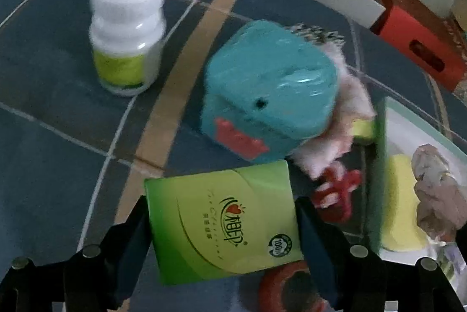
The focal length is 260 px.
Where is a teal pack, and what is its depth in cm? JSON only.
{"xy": [271, 87], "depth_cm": 14.9}
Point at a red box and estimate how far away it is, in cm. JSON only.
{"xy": [408, 24], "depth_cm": 43.7}
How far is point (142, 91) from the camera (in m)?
0.219
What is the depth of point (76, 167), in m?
0.177
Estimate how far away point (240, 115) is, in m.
0.161
